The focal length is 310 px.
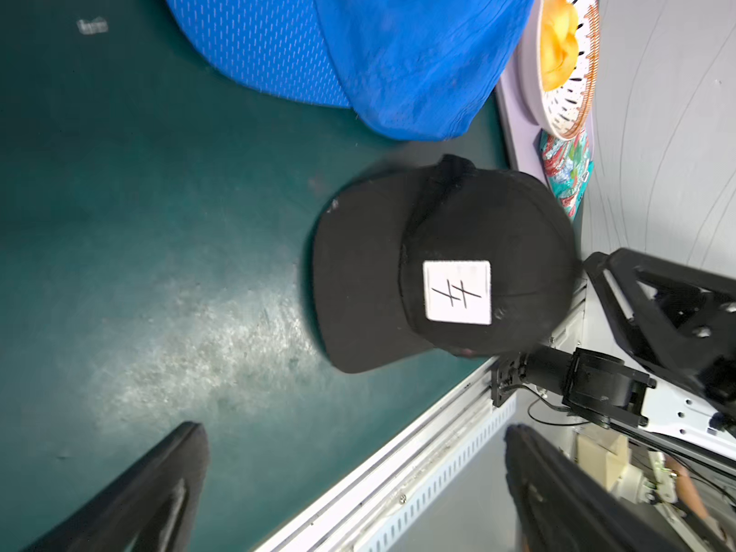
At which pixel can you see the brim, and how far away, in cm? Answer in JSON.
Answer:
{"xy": [358, 286], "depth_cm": 25.8}

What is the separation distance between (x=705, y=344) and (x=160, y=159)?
343 mm

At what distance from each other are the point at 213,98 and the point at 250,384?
18.2cm

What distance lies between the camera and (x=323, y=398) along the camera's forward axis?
27.4 centimetres

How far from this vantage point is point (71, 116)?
0.467ft

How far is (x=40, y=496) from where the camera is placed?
159mm

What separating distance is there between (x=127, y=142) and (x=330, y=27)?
0.425 feet

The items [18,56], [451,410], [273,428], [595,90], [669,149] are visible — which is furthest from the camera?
[595,90]

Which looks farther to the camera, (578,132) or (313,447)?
(578,132)

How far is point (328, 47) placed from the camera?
18.6 cm

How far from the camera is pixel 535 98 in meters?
0.375

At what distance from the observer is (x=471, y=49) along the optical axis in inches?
8.40

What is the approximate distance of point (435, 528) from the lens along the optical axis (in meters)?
0.433

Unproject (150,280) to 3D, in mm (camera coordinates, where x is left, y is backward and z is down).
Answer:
(127, -175, 2)

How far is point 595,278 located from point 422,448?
0.265 metres

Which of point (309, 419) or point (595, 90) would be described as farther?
point (595, 90)

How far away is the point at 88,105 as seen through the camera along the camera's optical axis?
0.478 feet

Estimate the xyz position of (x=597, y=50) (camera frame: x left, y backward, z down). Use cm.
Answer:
(-33.4, -45.8, -30.8)
